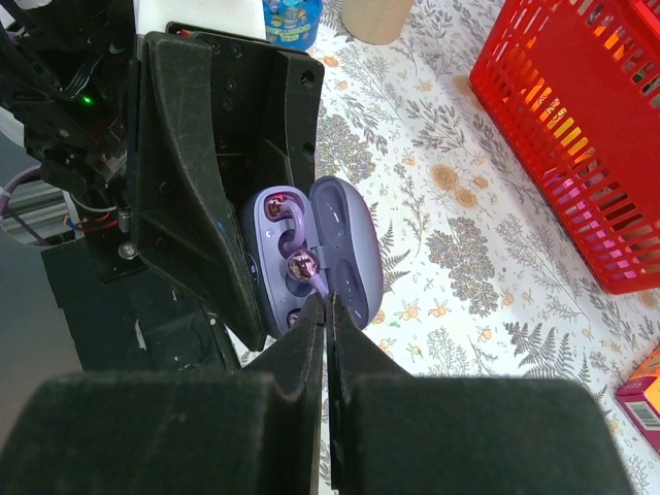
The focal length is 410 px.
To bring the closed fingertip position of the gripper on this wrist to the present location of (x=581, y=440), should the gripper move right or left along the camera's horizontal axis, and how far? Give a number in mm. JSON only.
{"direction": "right", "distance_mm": 21}

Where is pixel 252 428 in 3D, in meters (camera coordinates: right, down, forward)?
(-0.007, 0.015, 0.034)

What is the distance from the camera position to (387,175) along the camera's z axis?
0.528 meters

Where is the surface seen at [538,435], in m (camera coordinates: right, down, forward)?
(0.016, 0.014, 0.031)

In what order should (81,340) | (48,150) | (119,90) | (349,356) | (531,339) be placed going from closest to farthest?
(349,356) → (119,90) → (48,150) → (81,340) → (531,339)

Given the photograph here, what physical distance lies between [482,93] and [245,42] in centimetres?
52.6

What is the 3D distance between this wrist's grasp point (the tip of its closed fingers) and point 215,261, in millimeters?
52

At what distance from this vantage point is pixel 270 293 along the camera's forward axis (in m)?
0.155

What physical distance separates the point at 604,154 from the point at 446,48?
0.313 metres

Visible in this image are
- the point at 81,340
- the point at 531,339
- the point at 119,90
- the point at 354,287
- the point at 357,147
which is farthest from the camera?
the point at 357,147

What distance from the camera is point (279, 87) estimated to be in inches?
7.14

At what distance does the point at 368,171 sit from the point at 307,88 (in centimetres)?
34.6

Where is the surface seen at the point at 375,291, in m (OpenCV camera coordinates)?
(0.017, 0.015, 0.155)

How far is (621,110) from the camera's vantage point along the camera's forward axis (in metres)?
0.425

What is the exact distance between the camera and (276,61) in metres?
0.180

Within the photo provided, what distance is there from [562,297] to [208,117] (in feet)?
1.671

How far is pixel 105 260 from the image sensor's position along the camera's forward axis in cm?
40.9

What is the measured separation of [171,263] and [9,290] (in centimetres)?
30.9

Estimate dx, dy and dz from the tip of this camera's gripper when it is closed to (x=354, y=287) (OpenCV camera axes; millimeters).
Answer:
(10, -6, 6)

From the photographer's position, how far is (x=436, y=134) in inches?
22.56

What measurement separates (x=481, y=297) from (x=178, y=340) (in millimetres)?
347

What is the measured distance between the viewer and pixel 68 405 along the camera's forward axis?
0.108 feet

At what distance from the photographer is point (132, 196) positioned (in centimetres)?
18.0

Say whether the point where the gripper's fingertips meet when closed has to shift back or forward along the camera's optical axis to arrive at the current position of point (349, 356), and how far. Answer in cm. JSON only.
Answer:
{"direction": "back", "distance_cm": 6.0}

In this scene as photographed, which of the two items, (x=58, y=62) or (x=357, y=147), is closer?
(x=58, y=62)

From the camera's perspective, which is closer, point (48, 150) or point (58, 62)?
point (58, 62)

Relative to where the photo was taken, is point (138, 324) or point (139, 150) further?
point (138, 324)
